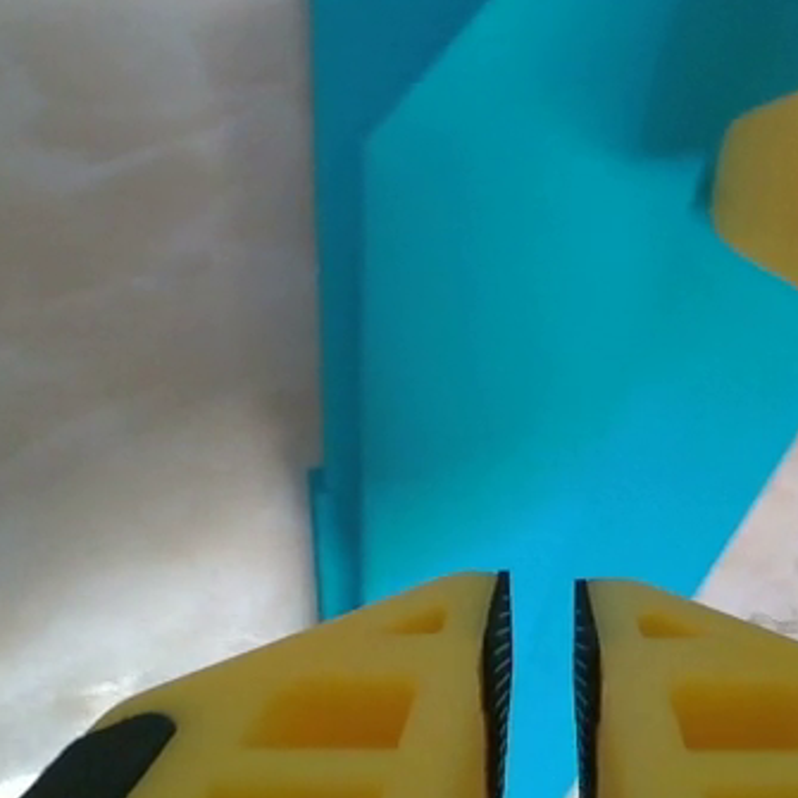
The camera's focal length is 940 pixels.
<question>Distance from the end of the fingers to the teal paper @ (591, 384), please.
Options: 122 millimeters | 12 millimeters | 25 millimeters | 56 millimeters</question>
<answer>56 millimeters</answer>
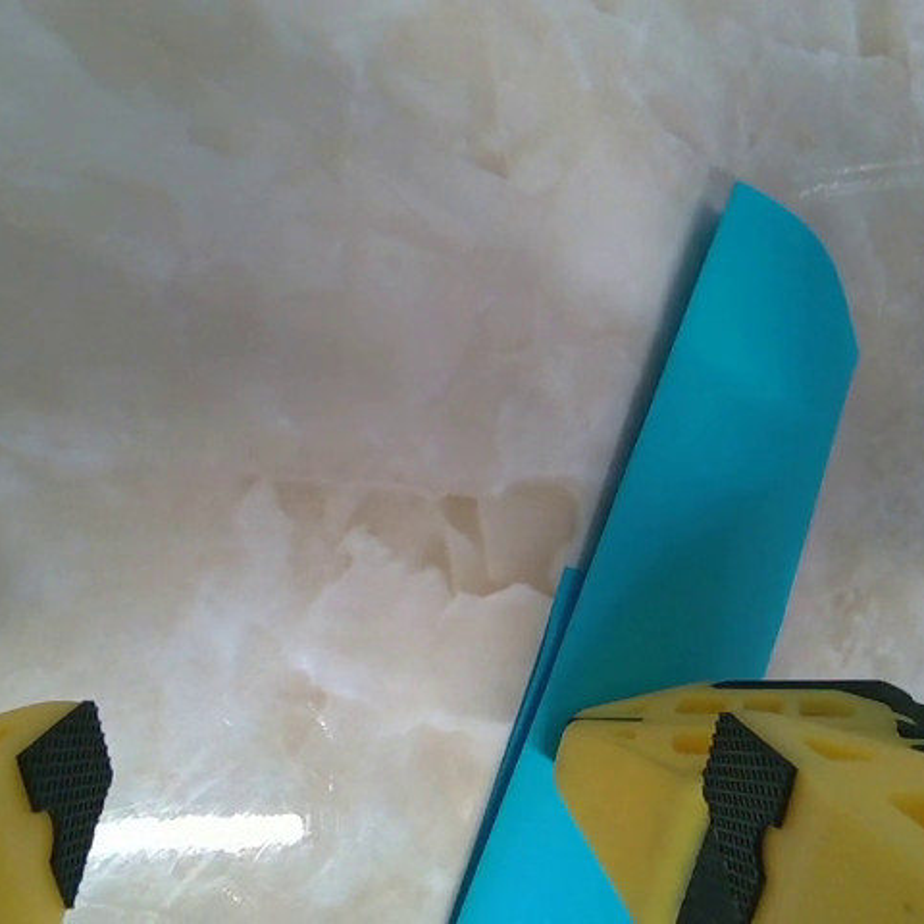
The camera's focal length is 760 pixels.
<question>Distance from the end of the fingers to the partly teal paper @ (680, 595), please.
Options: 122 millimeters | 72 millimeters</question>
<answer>122 millimeters</answer>
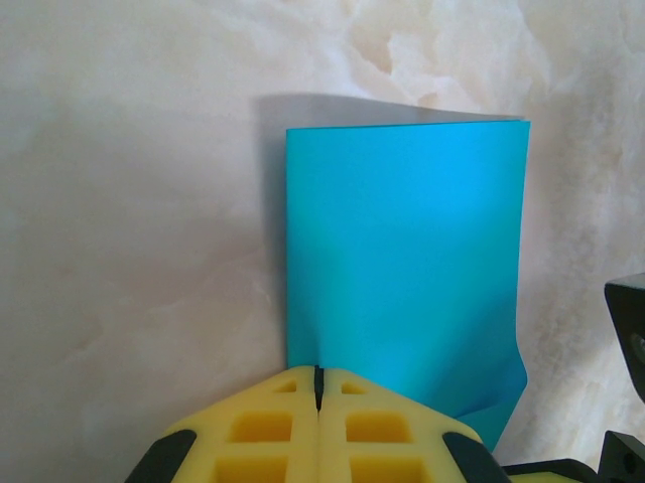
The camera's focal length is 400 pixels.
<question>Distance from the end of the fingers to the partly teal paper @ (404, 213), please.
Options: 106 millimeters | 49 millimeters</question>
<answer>49 millimeters</answer>
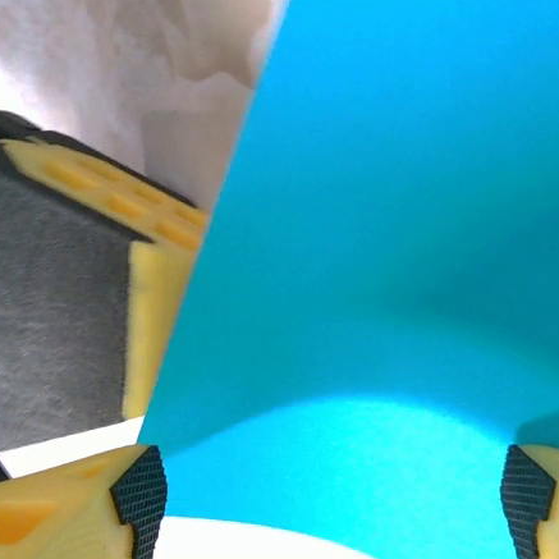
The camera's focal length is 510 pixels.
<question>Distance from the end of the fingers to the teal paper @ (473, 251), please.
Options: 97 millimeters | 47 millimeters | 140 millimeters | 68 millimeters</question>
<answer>47 millimeters</answer>
